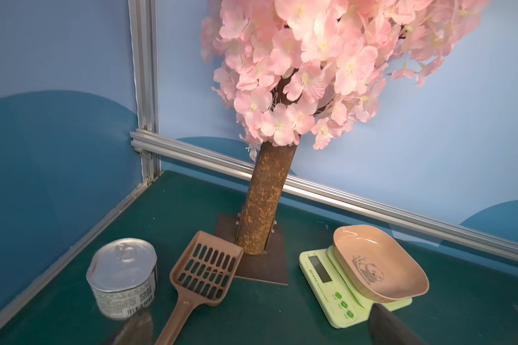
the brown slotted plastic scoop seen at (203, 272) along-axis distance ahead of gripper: 178 mm
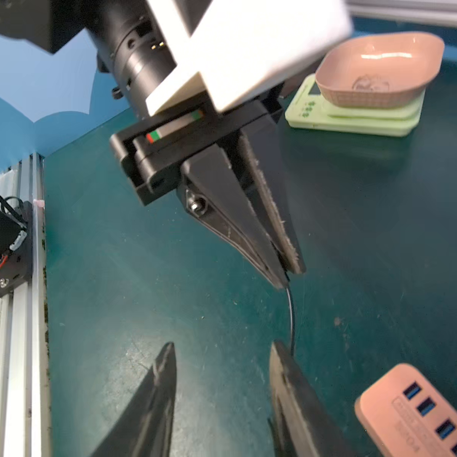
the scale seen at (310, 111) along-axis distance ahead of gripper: 389 mm
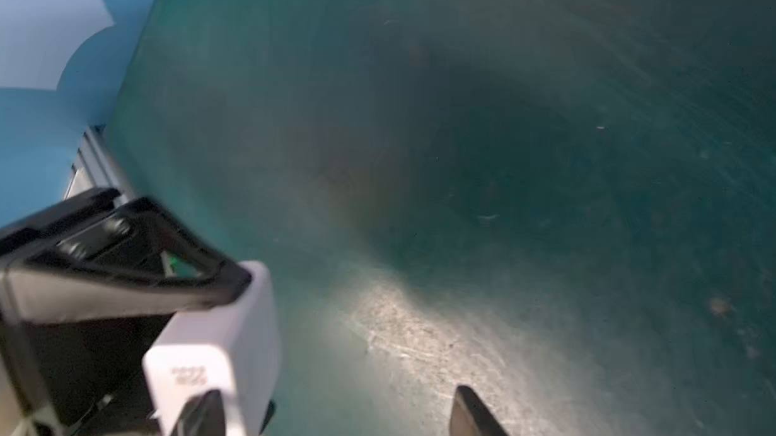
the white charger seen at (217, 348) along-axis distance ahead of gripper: 33 mm
